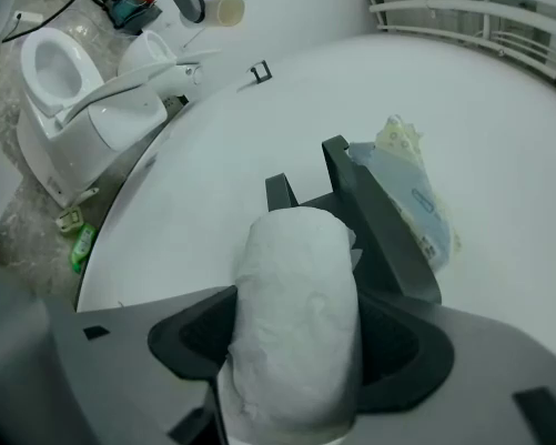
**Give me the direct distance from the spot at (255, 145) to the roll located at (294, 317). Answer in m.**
Roughly 0.405 m in a straight line.

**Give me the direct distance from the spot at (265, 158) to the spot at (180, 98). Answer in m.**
Roughly 1.794 m in a straight line.

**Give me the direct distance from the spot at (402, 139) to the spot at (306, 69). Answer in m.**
Roughly 0.987 m in a straight line.

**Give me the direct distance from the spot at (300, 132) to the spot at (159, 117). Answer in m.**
Roughly 0.559 m in a straight line.

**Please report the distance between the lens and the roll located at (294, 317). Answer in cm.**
The depth is 6.8 cm.

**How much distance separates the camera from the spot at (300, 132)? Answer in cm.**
Somewhere near 34.9 cm.

